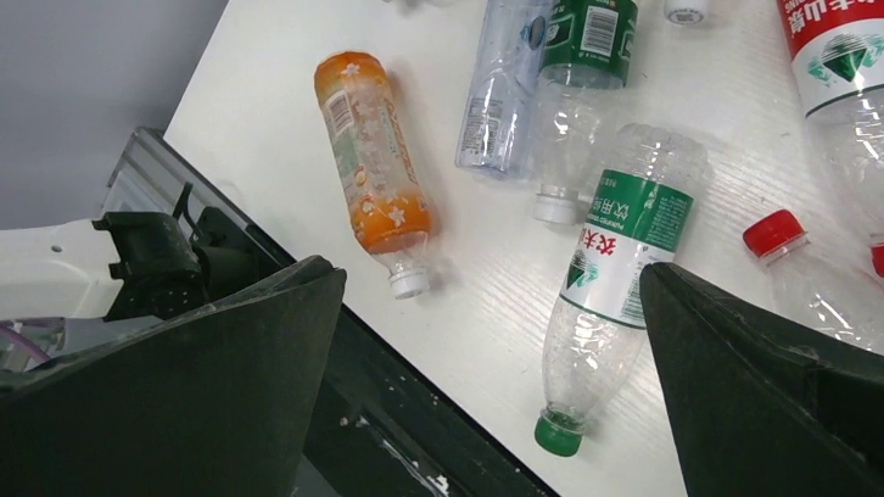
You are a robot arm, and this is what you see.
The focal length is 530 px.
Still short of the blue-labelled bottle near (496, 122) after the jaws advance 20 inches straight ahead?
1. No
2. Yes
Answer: 1
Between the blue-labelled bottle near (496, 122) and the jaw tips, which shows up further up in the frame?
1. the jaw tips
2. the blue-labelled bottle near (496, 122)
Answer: 2
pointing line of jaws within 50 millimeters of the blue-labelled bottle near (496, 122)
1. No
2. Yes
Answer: 1
